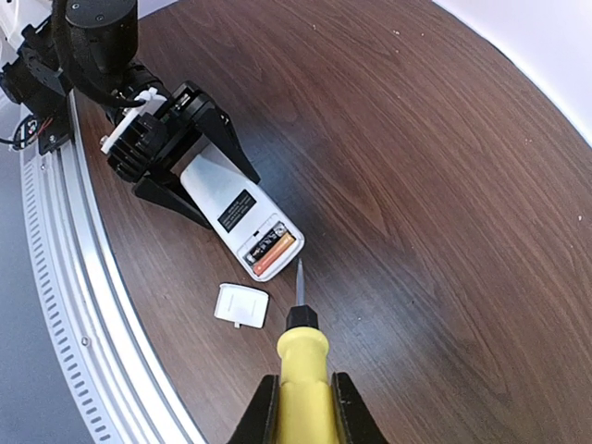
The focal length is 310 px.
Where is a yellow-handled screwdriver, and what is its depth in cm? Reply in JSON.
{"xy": [302, 355], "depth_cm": 9.5}
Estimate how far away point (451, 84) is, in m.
0.408
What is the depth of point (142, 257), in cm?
31.4
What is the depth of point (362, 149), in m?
0.361
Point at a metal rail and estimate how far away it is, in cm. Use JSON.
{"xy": [55, 278], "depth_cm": 30.1}
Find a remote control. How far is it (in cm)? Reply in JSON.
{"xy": [239, 211], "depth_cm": 25.8}
